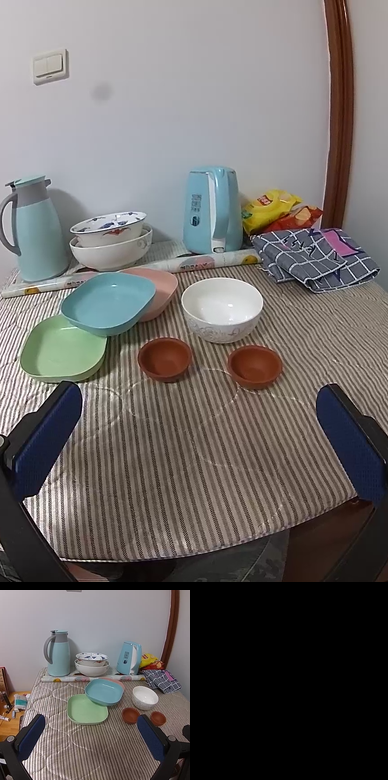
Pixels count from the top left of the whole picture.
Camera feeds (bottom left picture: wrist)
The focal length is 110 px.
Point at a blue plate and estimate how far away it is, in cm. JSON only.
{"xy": [103, 692], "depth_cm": 45.0}
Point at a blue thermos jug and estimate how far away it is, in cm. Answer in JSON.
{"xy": [58, 654], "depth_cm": 51.5}
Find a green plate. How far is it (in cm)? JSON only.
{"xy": [87, 709], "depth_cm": 40.1}
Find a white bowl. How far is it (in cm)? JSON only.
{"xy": [145, 697], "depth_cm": 46.3}
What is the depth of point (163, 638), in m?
0.737
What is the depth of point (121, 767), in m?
0.228
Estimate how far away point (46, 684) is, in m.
0.510
